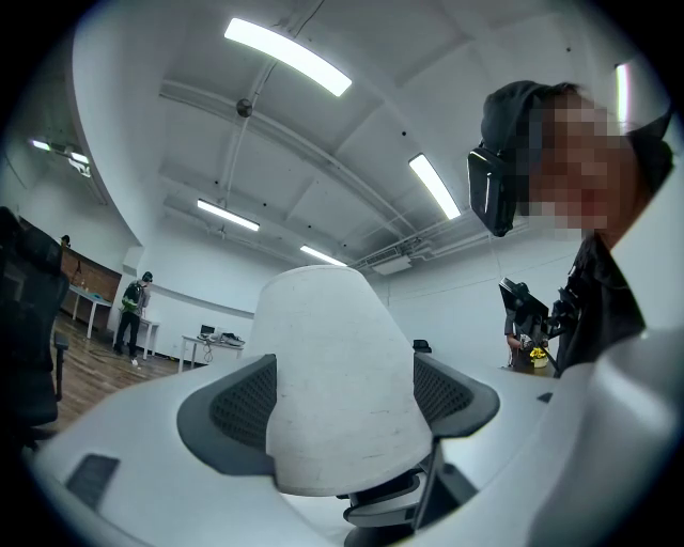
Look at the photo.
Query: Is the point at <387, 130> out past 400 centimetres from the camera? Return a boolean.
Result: false
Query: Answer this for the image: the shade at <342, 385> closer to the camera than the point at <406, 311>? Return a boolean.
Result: true
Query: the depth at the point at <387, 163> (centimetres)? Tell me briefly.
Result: Measured from the camera, the point at <387, 163> is 221.3 centimetres away.
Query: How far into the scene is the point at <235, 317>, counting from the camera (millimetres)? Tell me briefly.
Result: In this image, the depth of the point at <235, 317> is roughly 3313 millimetres.
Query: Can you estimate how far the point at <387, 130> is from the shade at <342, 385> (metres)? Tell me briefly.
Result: The straight-line distance between the shade at <342, 385> and the point at <387, 130> is 2.701 metres.
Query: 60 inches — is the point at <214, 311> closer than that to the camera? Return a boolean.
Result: false
